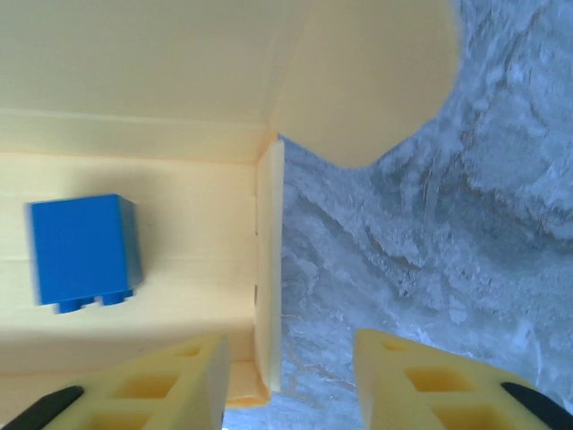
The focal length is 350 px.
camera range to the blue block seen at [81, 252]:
5.2 inches.
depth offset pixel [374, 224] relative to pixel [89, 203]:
2.3 inches.
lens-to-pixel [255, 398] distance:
5.4 inches.
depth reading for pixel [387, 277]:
7.6 inches.
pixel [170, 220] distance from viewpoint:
6.7 inches.
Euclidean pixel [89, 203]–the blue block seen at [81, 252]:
0.7 inches.
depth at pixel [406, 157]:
7.9 inches.
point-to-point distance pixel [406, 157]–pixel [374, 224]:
1.7 inches.
